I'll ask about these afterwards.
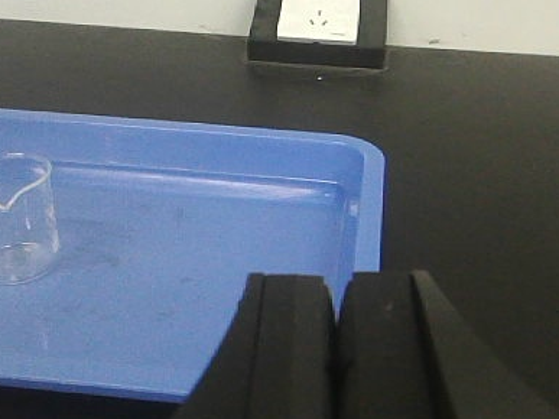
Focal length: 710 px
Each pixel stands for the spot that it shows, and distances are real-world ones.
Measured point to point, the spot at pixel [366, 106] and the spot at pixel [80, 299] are 34.2 cm apart.
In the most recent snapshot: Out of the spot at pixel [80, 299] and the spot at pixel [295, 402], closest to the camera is the spot at pixel [295, 402].
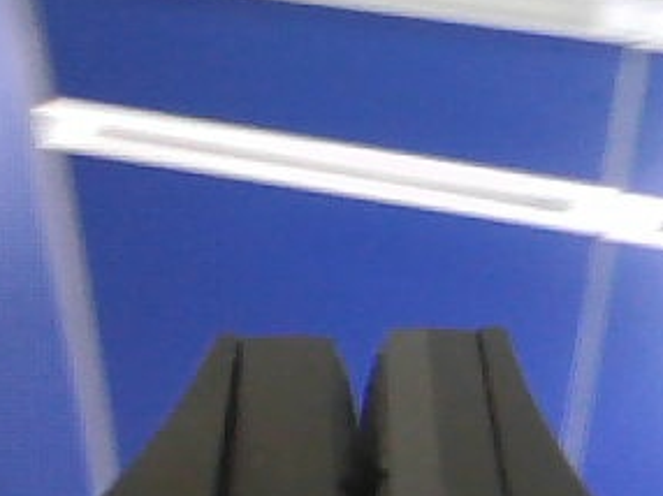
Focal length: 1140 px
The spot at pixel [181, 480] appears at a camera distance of 9.4 cm.
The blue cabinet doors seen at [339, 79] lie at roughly 70.8 cm from the camera.
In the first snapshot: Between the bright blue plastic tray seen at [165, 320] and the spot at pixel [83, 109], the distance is 31.1 cm.
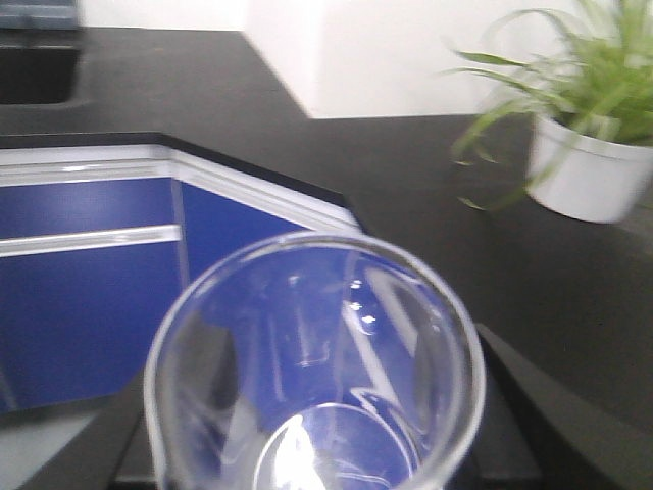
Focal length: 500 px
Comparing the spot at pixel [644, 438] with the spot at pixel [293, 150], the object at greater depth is the spot at pixel [293, 150].
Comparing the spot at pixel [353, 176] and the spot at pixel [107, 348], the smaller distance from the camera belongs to the spot at pixel [353, 176].
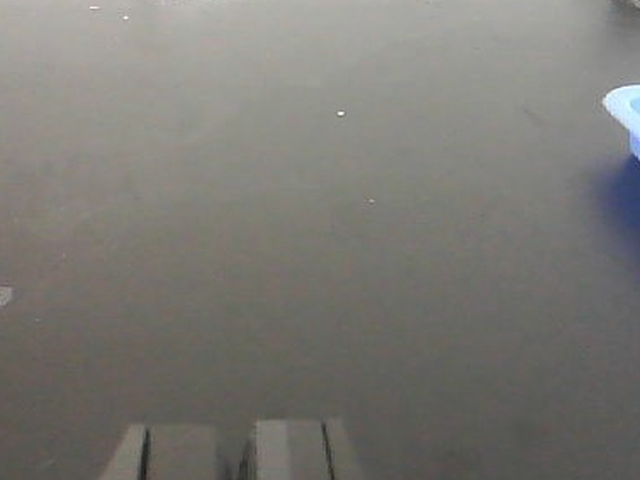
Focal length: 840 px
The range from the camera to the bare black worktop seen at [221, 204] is 44.9 cm.
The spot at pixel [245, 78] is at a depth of 60.7 cm.
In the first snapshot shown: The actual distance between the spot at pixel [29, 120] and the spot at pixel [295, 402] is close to 49.6 cm.
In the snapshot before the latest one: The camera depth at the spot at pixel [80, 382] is 112.9 cm.
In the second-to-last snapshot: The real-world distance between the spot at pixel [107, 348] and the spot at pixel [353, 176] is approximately 66.4 cm.
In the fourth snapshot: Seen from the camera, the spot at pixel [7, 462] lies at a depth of 28.4 cm.
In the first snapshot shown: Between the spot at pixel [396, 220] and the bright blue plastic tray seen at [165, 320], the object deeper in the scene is the spot at pixel [396, 220].
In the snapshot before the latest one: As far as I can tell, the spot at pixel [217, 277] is 11.2 cm from the camera.
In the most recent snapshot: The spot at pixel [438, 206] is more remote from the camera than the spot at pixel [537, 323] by 8.5 cm.
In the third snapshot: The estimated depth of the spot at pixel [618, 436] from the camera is 7.5 cm.
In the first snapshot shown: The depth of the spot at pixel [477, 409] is 7.9 cm.
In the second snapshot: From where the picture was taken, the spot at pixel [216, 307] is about 86.9 cm away.
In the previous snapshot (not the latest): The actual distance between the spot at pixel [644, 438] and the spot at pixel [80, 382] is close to 124.8 cm.
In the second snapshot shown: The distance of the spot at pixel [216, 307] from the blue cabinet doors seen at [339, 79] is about 23.7 cm.
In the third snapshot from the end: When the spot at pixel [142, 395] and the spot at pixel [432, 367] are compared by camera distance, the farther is the spot at pixel [142, 395].
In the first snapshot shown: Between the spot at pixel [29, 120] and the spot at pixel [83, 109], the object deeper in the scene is the spot at pixel [83, 109].
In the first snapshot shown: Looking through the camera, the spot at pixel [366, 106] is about 65.6 cm away.
